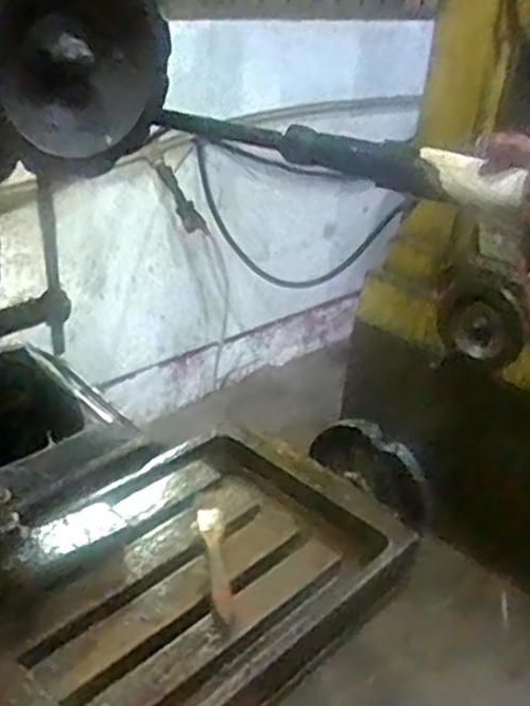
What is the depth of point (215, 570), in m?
0.628
